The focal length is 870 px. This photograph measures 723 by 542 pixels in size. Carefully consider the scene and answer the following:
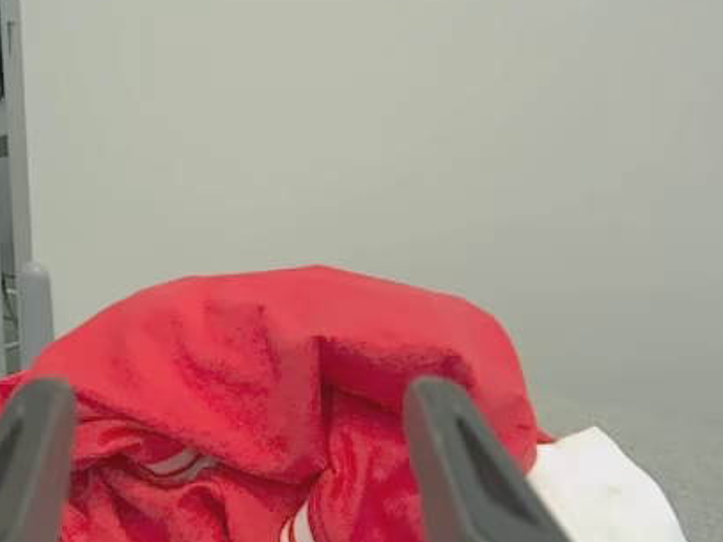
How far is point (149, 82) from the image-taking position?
86.6 cm

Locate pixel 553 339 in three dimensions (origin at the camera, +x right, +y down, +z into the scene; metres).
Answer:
(0.171, 0.063, 0.799)

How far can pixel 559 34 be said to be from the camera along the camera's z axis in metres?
0.730

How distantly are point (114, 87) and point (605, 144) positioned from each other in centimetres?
47.6

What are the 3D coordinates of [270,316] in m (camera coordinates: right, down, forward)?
(-0.032, 0.016, 0.304)

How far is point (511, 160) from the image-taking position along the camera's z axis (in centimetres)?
76.8

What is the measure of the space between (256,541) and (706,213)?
0.557 meters

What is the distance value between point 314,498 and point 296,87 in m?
0.583

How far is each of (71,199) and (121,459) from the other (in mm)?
692

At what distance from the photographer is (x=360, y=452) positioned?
29.2 cm

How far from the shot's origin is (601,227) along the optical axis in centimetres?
75.8

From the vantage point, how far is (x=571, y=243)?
2.531ft

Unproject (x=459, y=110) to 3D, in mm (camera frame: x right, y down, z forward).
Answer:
(83, -135, 772)

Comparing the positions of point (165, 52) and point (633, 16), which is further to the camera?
point (165, 52)

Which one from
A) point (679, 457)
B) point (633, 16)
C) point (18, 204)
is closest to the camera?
point (679, 457)

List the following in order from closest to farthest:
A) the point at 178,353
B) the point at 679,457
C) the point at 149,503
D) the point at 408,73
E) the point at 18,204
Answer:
the point at 149,503 → the point at 178,353 → the point at 679,457 → the point at 408,73 → the point at 18,204

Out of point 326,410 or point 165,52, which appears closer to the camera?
point 326,410

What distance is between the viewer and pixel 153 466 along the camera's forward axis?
0.987ft

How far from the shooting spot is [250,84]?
2.716 ft

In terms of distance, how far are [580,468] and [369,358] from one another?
0.131 metres

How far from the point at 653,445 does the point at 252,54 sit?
1.737 ft

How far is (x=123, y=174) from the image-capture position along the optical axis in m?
0.908
